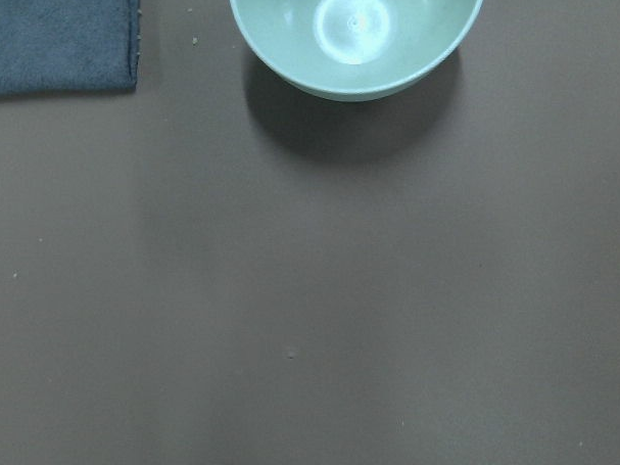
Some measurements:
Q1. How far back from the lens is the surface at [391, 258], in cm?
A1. 28.6 centimeters.

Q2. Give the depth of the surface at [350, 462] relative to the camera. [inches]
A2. 11.0 inches.

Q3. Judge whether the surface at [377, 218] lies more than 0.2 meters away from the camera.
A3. Yes.

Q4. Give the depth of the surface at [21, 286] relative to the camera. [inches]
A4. 12.1 inches.

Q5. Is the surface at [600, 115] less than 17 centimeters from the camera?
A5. No.

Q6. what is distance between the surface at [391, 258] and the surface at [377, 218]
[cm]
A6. 2.6 centimeters.

